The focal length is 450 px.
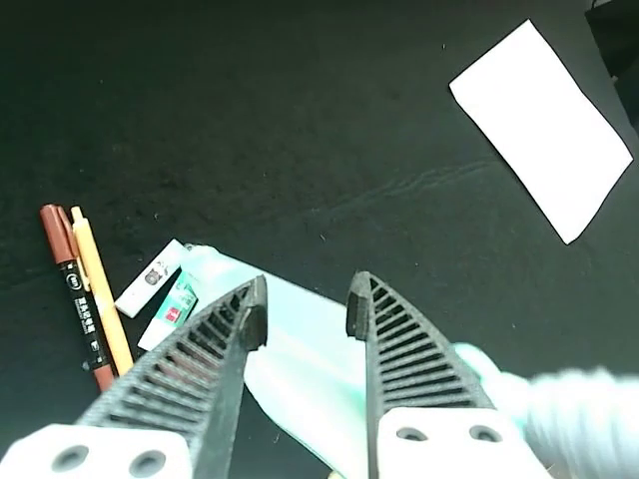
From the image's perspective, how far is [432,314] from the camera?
391 mm

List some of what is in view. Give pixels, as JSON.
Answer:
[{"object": "pouch", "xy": [300, 364]}, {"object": "orange pen", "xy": [100, 299]}, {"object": "brown pen", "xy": [74, 288]}]
